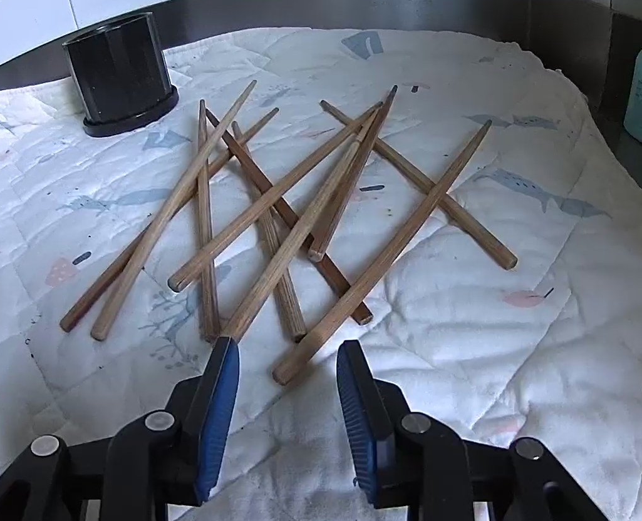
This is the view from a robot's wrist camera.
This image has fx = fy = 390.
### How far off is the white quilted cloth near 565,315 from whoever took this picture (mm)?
150 millimetres

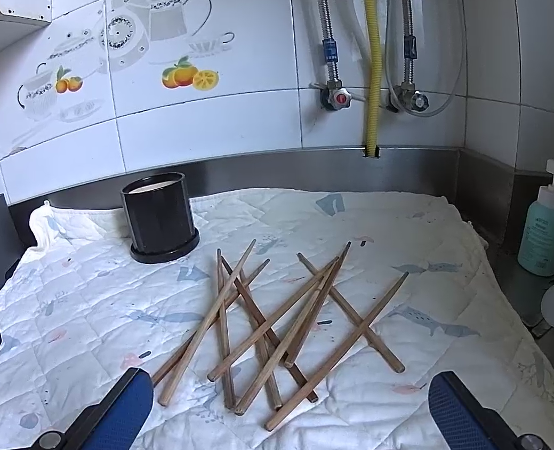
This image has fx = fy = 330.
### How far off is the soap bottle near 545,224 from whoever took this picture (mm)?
332 millimetres

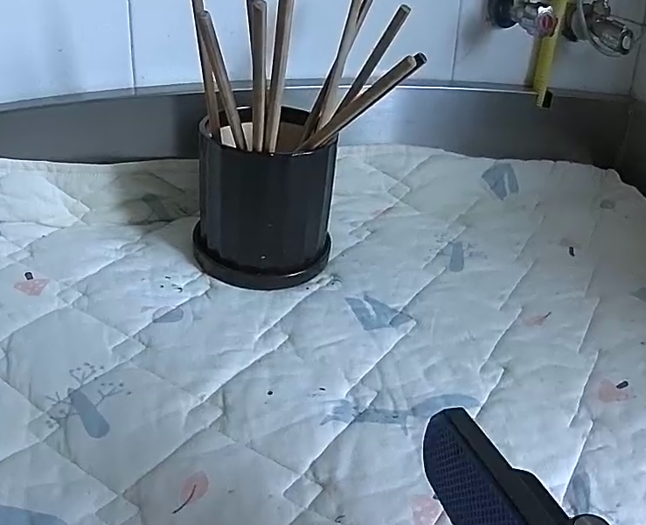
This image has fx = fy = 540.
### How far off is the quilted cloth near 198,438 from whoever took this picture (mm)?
286 millimetres

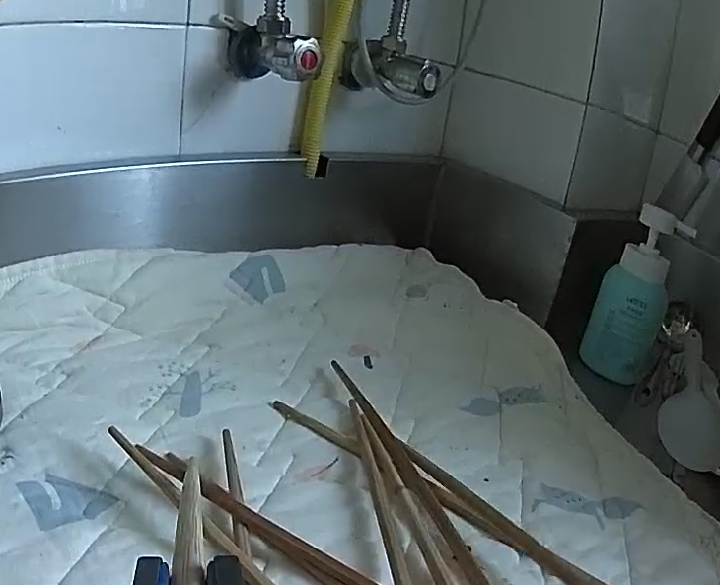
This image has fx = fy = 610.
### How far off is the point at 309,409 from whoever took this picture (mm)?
371 millimetres

